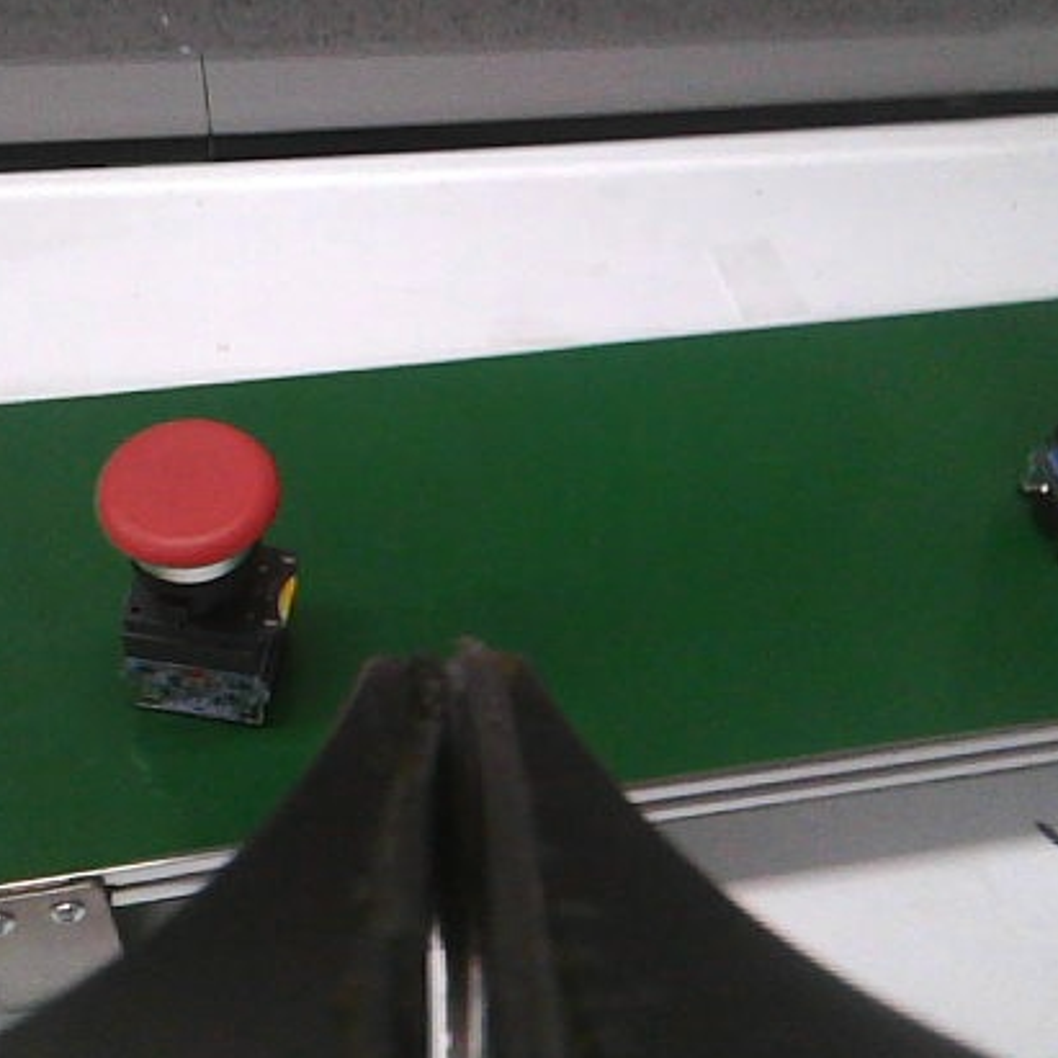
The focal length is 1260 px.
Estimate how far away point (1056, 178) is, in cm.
59.4
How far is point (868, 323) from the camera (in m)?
0.420
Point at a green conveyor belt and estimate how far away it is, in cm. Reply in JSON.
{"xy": [758, 547], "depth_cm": 35.6}
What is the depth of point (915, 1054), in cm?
6.1
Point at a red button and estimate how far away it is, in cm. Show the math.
Location: (191, 487)
Opposite edges: (99, 494), (279, 494)
Size in the image = 279 - 99 = 180 px
Physical size ≈ 3.8 cm
Distance from the camera = focal length × physical size / size in the image = 1260 × 3.8 / 180 = 26.6 cm
